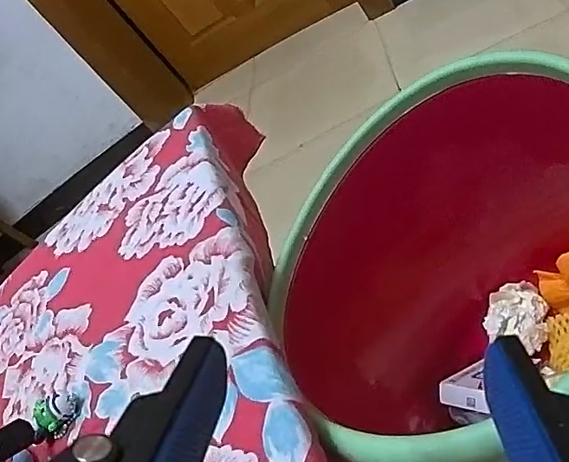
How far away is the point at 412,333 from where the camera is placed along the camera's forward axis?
42.8 centimetres

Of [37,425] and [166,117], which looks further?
[166,117]

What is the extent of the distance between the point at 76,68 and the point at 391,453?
1.879 meters

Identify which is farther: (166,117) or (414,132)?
(166,117)

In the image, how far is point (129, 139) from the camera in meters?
1.984

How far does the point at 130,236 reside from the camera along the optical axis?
418 mm

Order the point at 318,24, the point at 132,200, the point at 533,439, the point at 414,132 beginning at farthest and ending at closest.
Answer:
the point at 318,24
the point at 132,200
the point at 414,132
the point at 533,439

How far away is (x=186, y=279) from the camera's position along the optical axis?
0.328m

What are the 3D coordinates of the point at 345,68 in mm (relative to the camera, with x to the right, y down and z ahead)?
(178, -487, 1539)

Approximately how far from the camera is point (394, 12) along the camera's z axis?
1.584 meters

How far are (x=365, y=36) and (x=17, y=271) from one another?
1.352 m

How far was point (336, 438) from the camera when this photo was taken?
0.219 meters

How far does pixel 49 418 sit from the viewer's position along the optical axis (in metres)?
0.310

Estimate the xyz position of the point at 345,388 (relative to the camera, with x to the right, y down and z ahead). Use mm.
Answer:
(38, 102, 334)

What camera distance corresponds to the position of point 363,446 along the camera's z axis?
21.0 cm

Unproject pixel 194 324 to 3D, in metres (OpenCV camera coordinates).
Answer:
(-0.051, 0.053, 0.294)

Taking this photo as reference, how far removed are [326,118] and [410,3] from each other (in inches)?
20.43

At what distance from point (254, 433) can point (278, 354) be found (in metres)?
0.042

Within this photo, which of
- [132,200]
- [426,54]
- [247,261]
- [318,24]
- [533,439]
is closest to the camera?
[533,439]

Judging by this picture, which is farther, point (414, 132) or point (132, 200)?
point (132, 200)

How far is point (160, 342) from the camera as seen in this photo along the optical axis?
30.6cm

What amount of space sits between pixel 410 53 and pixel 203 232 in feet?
3.999

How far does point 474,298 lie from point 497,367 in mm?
369
